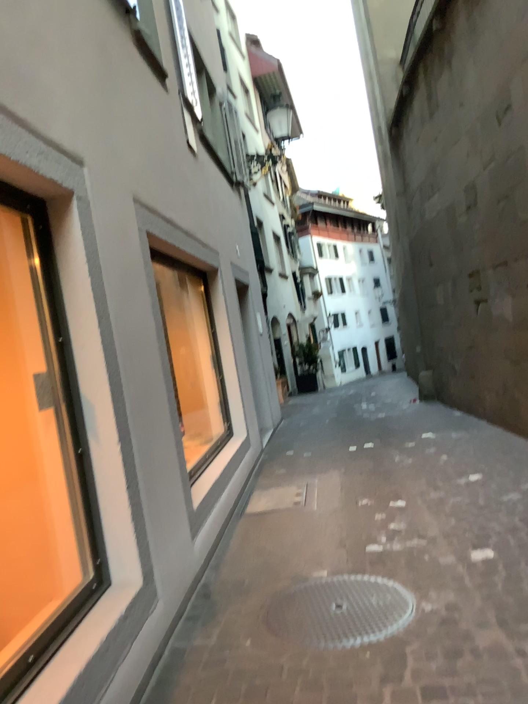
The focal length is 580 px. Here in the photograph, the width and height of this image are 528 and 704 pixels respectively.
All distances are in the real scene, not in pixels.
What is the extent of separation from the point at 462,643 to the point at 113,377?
1782 millimetres

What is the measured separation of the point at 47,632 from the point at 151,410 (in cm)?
111

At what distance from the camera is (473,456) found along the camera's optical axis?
4.84 metres

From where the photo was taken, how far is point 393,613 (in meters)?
2.58

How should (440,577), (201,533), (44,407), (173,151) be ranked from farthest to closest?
1. (173,151)
2. (201,533)
3. (440,577)
4. (44,407)

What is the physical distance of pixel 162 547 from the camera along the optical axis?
9.00 ft

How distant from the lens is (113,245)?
2811mm

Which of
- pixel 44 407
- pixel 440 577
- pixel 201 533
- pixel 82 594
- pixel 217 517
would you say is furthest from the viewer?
pixel 217 517

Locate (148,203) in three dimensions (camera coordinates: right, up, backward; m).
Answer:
(-0.70, 0.86, -3.56)

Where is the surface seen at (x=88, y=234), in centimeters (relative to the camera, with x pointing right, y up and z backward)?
(-76, 48, -253)

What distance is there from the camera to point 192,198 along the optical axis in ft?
16.3

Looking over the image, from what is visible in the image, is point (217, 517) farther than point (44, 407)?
Yes

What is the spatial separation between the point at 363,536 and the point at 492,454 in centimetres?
183

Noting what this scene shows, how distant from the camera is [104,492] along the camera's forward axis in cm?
252

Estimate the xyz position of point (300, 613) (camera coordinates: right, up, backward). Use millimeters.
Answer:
(171, -1242, -2693)

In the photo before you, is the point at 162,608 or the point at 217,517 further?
the point at 217,517

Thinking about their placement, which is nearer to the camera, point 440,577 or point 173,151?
point 440,577

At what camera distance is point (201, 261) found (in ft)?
15.8

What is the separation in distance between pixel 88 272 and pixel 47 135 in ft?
1.88

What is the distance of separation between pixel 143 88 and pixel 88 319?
2068mm

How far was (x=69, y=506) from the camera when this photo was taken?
8.25ft

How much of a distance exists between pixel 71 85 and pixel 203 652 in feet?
8.25

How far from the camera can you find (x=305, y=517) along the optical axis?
405 cm
